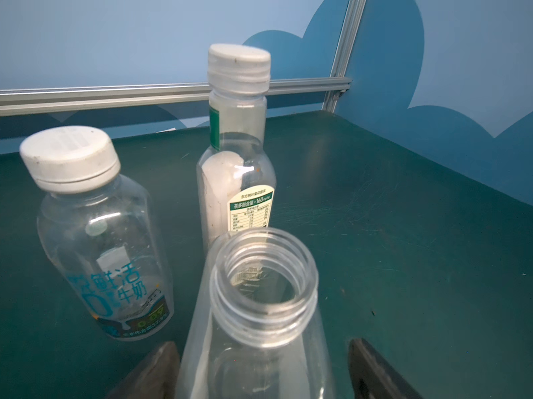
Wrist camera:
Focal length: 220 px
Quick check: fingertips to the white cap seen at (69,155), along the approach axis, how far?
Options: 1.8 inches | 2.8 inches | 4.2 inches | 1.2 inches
1.8 inches
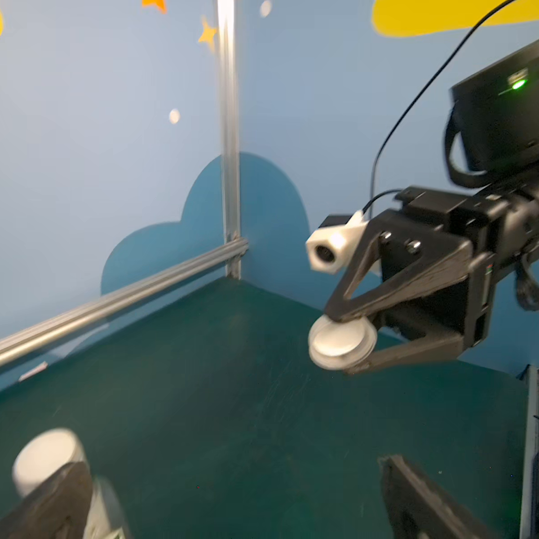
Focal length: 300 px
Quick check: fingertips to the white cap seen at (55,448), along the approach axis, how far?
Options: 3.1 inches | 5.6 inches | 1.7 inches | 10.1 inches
3.1 inches
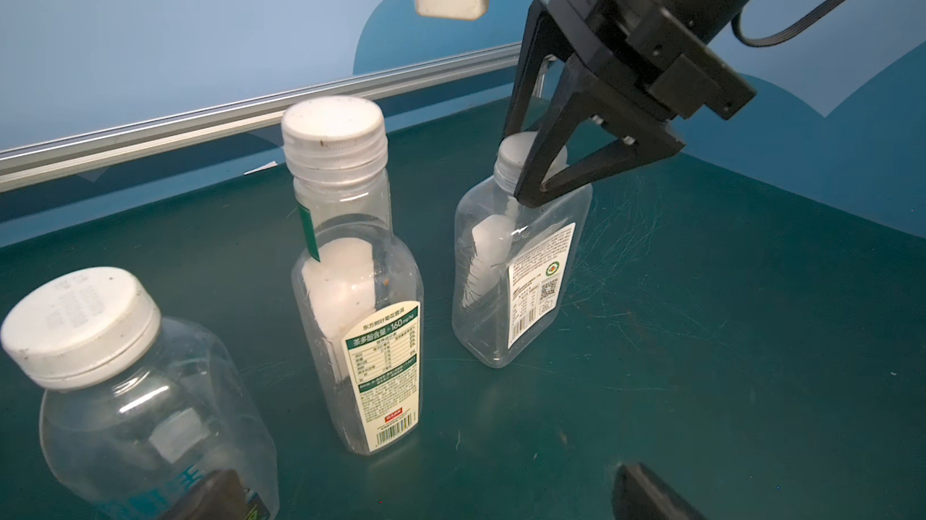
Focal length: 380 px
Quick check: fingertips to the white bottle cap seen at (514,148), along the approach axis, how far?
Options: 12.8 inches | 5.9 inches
5.9 inches
